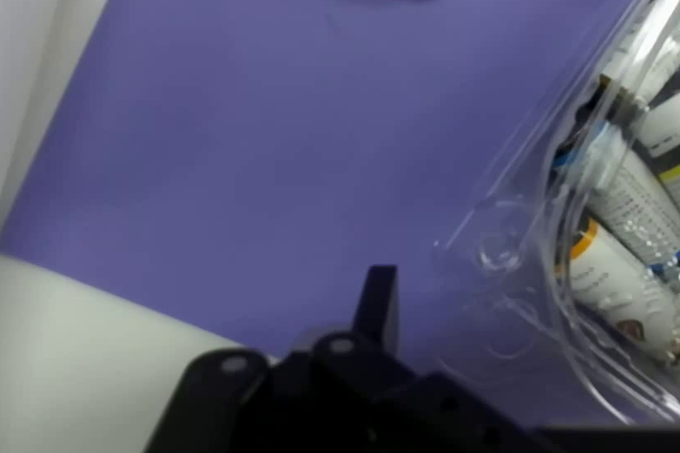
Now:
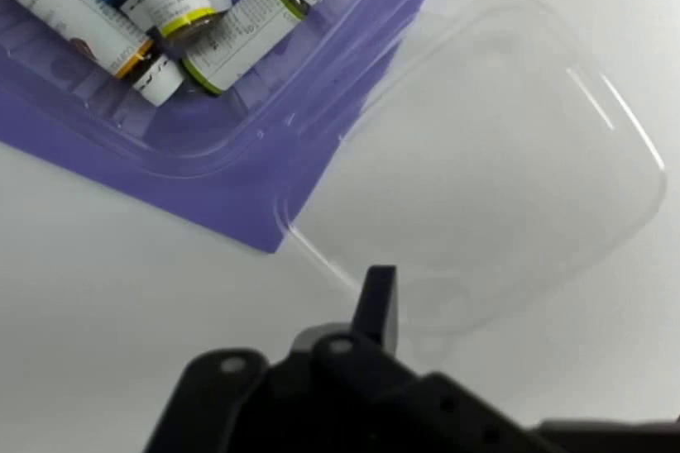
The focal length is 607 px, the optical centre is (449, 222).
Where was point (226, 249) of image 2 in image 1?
out of view
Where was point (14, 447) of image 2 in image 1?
out of view
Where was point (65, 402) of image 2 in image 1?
out of view
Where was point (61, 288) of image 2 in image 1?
out of view
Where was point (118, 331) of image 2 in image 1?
out of view
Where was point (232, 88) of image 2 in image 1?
out of view
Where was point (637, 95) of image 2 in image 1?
out of view
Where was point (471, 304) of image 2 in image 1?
out of view
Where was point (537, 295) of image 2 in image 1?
out of view
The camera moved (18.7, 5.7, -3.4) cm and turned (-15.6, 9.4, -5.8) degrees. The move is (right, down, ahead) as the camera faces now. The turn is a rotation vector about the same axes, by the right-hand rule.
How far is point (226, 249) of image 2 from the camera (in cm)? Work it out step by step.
In image 1: out of view, so can't triangulate
Depth: about 33.7 cm
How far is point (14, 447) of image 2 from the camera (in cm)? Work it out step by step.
In image 1: out of view, so can't triangulate
Depth: about 34.0 cm
